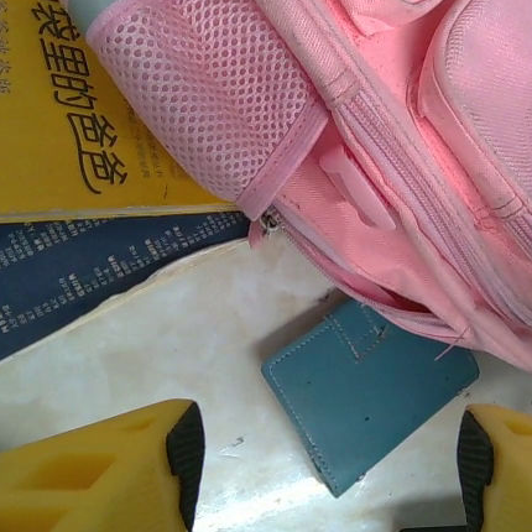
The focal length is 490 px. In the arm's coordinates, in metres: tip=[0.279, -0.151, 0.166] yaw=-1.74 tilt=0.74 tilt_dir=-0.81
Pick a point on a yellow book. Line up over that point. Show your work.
Yellow book: pixel (14, 84)
Spot straight below the gripper: (184, 352)
Error right in the picture ~ -0.073 m
Error up in the picture ~ 0.107 m
Picture right, in the arm's axes = (cos(yaw), sin(yaw)) = (cos(-1.74), sin(-1.74)) = (-0.168, -0.986)
Picture up, in the arm's axes = (-sin(yaw), cos(yaw)) = (0.986, -0.168)
Move = error right * picture right + error up * picture up = -0.073 * (-0.168, -0.986) + 0.107 * (0.986, -0.168) = (0.118, 0.054) m
Target = tip + move = (0.279, -0.151) + (0.118, 0.054) = (0.397, -0.097) m
Distance to move = sqrt(0.118**2 + 0.054**2) = 0.130 m
Already lined up (within 0.02 m)? 0.130 >= 0.02, so no
